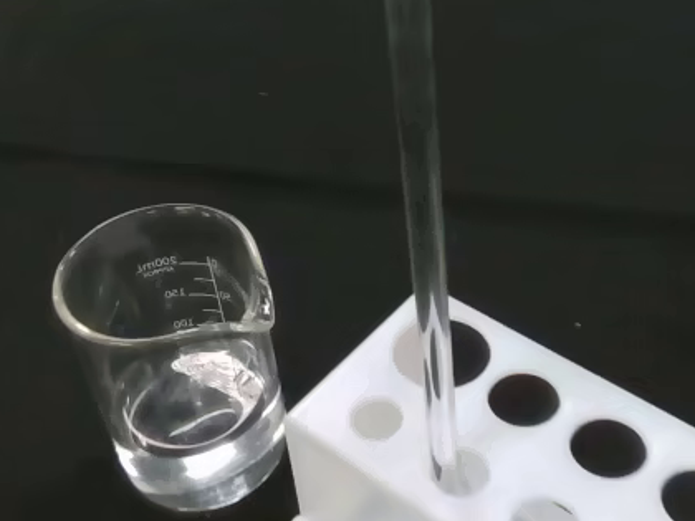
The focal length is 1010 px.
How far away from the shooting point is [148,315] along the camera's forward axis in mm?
389

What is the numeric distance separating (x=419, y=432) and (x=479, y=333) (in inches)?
1.74

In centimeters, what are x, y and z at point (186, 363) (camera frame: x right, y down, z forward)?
(-5.3, 3.4, 33.4)

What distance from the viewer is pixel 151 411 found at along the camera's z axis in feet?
1.144

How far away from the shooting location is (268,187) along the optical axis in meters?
0.519

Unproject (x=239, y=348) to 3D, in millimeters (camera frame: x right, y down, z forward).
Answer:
(-36, 29, 340)

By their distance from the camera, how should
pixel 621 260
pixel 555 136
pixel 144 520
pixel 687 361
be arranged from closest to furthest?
pixel 144 520
pixel 687 361
pixel 621 260
pixel 555 136

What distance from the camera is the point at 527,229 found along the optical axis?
1.585ft

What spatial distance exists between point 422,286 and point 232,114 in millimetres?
358

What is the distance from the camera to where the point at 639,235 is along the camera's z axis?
1.554 feet

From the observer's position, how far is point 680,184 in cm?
49.8

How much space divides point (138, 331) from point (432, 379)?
0.553 ft

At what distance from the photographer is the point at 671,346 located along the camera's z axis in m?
0.425

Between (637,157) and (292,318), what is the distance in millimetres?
202

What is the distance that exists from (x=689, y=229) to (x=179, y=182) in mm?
255

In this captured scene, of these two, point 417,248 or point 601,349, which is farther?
point 601,349

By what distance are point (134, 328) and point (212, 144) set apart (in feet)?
0.610

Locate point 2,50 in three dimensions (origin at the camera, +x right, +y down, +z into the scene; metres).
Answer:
(-0.210, -0.129, 0.629)

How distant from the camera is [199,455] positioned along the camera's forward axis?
36.5cm

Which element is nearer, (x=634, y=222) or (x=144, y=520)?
(x=144, y=520)

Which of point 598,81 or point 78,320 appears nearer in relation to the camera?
point 78,320

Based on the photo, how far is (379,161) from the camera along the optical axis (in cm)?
52.8

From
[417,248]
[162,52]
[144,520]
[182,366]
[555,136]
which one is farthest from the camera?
[162,52]
